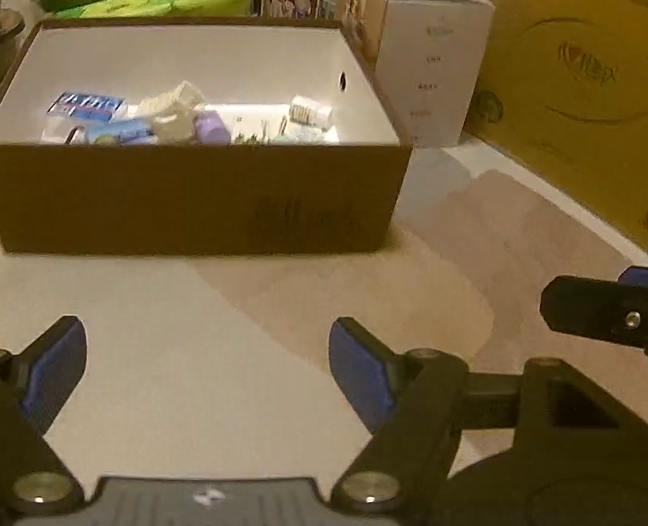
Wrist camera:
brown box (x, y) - x=192, y=195
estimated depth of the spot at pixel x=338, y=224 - 47.3 centimeters
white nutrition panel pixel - not in the image
